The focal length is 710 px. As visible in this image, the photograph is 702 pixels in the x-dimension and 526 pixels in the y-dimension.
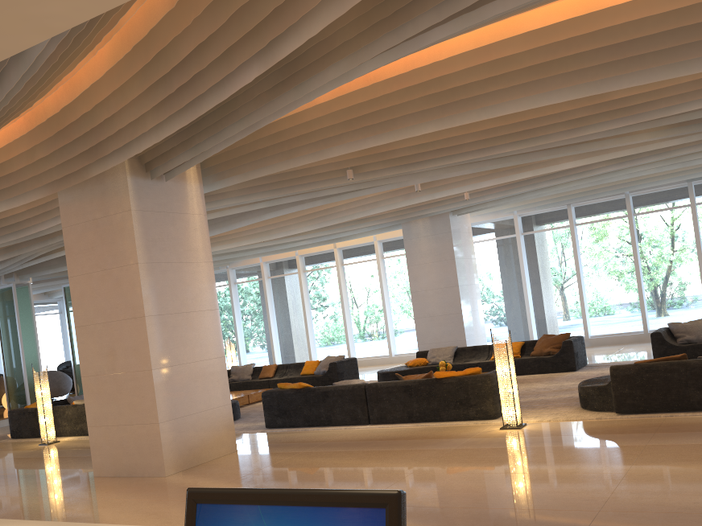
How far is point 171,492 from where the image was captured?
24.2 ft

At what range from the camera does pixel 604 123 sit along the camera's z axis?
9164mm

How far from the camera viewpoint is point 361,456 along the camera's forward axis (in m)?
7.86

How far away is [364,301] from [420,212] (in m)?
5.64

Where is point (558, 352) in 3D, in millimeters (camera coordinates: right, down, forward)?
(3749, 1621, 12687)

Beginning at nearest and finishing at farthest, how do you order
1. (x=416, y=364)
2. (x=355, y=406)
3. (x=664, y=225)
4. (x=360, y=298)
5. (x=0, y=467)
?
(x=355, y=406) → (x=0, y=467) → (x=416, y=364) → (x=664, y=225) → (x=360, y=298)

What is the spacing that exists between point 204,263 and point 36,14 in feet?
23.8

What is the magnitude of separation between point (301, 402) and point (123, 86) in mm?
5392

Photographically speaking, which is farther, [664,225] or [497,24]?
[664,225]

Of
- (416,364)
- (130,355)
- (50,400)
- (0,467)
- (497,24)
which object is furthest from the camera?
(416,364)

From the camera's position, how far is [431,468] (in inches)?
268

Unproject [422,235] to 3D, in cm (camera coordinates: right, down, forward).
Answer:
(167, -65, 1669)

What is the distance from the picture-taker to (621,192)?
53.2ft

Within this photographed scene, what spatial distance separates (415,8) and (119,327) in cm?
544

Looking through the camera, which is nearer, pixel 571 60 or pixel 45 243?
pixel 571 60

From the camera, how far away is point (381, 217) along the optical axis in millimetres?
16062

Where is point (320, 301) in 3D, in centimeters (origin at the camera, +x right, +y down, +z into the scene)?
(-92, 115, 2145)

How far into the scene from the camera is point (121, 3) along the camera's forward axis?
2.17 meters

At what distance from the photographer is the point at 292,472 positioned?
7527 millimetres

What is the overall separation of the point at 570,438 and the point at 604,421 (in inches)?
34.9

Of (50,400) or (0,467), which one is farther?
(50,400)

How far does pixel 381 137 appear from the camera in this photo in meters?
8.40

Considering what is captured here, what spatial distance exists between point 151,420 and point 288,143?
366 centimetres
